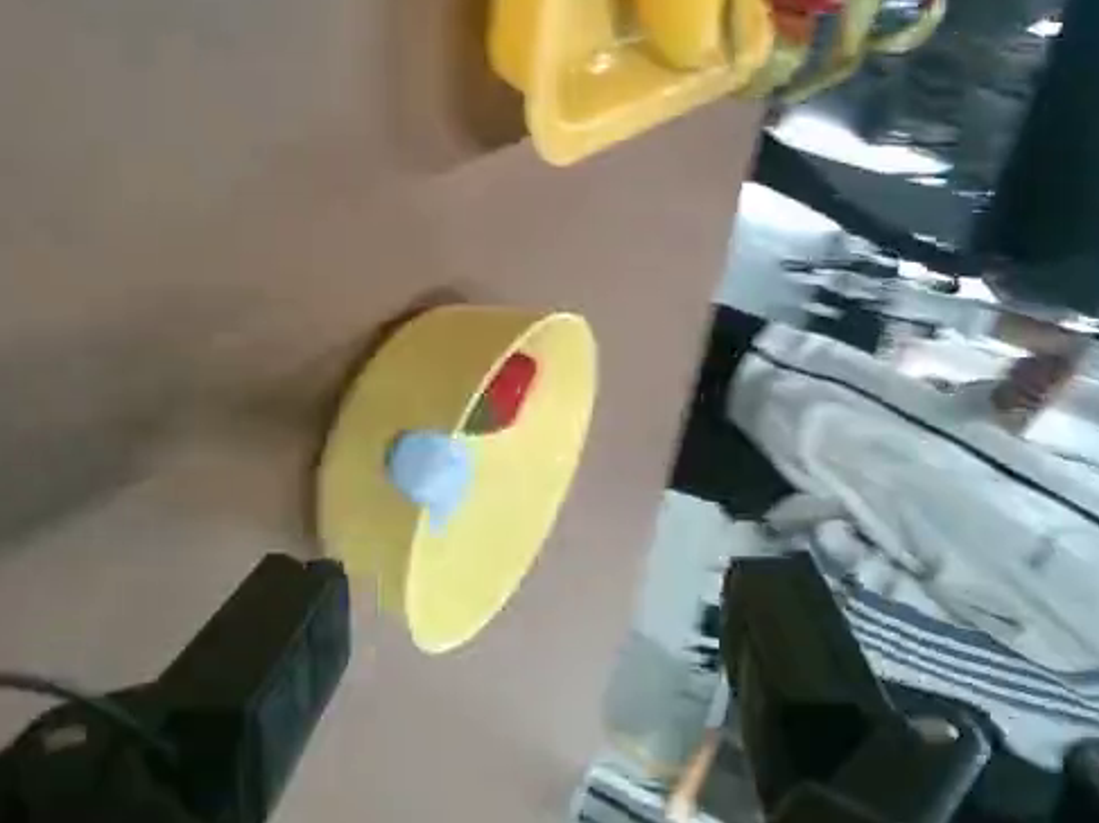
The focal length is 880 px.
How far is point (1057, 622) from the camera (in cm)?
112.0
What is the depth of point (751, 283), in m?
2.342
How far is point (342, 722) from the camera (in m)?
0.349
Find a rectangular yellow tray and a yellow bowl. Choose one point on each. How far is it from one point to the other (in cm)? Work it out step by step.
Rectangular yellow tray: pixel (625, 14), depth ≈ 35.1 cm
Yellow bowl: pixel (444, 579), depth ≈ 30.8 cm
Offset in the image plane ≈ 22.3 cm
Depth offset = 35.1 - 30.8 = 4.3 cm
Straight-line distance = √(offset in the image plane² + depth offset²) = √(22.3² + 4.3²) = 22.7 cm
